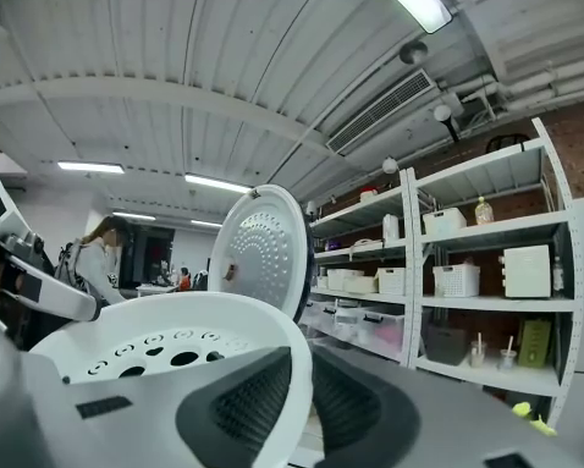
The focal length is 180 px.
Is the surface at 417,119 nearer than 300 centimeters to the camera or not? Write 1 for yes and 0 for no. -> 1
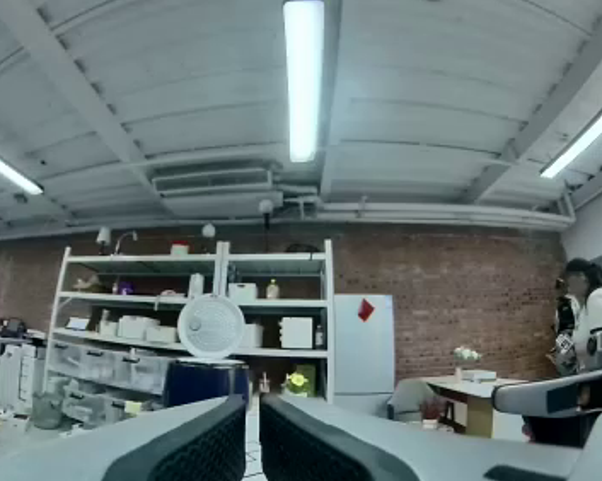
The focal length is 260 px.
Is the surface at 449,75 nearer than 300 centimeters to the camera or not? Write 1 for yes and 0 for no. -> 1
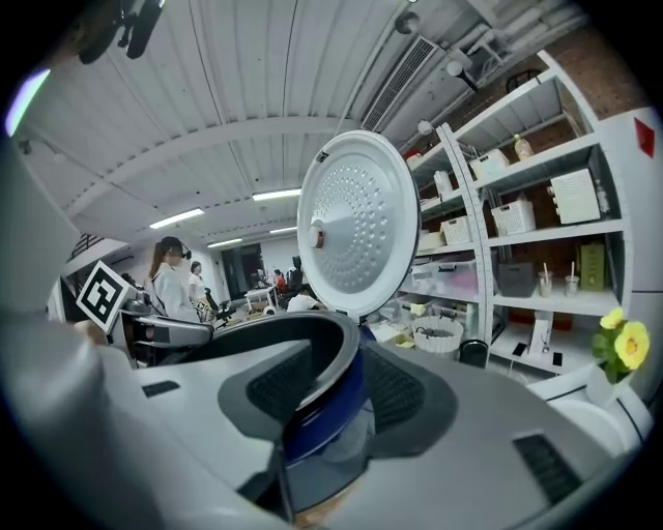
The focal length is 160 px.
Is the surface at 247,273 nearer than 350 centimeters to the camera or not? Write 1 for yes and 0 for no. -> 0
